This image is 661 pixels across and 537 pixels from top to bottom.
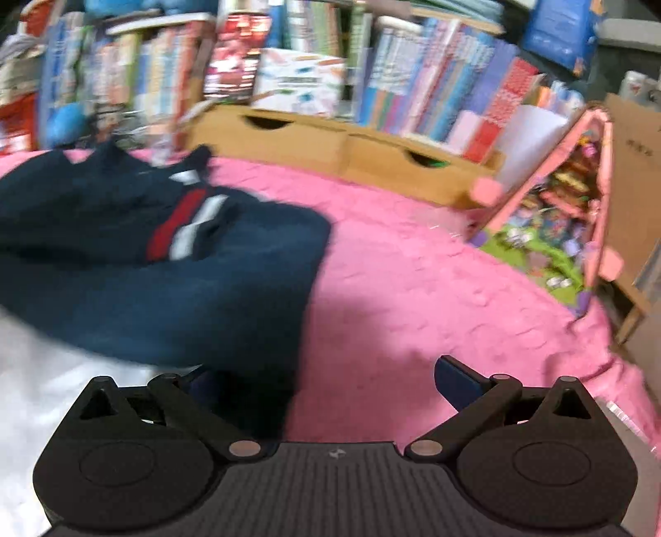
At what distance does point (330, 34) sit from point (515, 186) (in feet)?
1.17

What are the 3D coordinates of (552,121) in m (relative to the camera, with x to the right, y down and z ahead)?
(0.306, -0.232, 0.314)

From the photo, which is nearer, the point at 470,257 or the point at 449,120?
the point at 470,257

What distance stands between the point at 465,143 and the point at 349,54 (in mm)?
235

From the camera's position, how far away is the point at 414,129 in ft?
1.40

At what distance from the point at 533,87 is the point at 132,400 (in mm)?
580

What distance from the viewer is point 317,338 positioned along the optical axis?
7.44 inches

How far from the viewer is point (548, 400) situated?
67 mm

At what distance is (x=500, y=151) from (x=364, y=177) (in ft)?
0.75

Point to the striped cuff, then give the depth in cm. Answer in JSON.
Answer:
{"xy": [186, 231], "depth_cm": 20.9}

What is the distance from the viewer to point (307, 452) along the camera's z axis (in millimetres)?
56

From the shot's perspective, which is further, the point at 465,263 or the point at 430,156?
the point at 430,156

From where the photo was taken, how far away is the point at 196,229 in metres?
0.21

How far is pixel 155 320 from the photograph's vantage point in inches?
5.48

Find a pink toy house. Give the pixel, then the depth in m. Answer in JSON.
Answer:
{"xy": [578, 215], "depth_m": 0.261}

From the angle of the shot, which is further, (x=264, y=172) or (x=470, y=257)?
(x=264, y=172)

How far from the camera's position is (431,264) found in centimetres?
29.2

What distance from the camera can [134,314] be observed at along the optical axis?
0.14m

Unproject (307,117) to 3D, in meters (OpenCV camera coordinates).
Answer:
(-0.040, -0.232, 0.387)
